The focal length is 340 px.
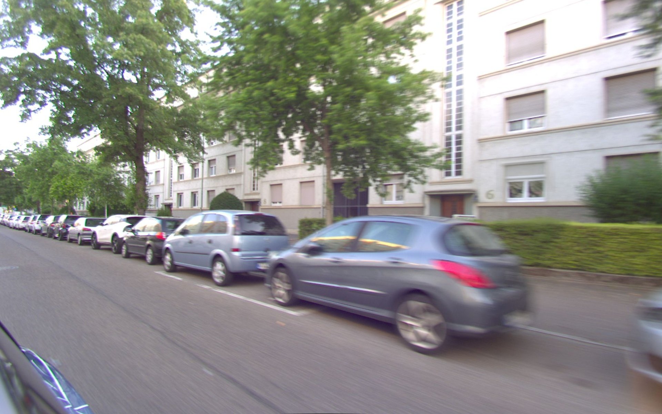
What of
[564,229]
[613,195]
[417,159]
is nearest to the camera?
[564,229]

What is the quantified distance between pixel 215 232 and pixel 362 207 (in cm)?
1511

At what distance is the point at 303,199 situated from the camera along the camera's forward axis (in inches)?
987

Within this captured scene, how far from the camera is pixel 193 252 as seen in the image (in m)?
7.86

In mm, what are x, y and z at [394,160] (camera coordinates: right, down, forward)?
(2281, -1446, 11378)

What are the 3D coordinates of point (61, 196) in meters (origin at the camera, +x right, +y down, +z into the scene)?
(-31.54, -1.04, 41.02)

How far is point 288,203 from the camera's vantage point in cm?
2604

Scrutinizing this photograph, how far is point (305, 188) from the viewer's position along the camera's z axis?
25025 mm

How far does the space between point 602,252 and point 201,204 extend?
1324 inches

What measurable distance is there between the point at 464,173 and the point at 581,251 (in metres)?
13.9

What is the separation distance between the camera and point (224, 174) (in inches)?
1277

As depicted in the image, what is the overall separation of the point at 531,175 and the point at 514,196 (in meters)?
1.22

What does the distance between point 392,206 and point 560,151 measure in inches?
323

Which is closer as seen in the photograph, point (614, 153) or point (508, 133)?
point (614, 153)

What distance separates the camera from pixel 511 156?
609 inches

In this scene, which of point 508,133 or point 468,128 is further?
point 468,128

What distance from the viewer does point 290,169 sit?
85.2ft

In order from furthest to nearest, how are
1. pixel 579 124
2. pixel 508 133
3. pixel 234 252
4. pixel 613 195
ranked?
pixel 508 133 → pixel 579 124 → pixel 613 195 → pixel 234 252

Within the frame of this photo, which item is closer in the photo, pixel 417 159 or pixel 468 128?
pixel 417 159

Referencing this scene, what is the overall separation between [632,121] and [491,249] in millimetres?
13345

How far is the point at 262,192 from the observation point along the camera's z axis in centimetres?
2829

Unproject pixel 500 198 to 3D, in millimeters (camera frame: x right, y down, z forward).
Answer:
(7989, -341, 15732)

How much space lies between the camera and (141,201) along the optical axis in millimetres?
25120
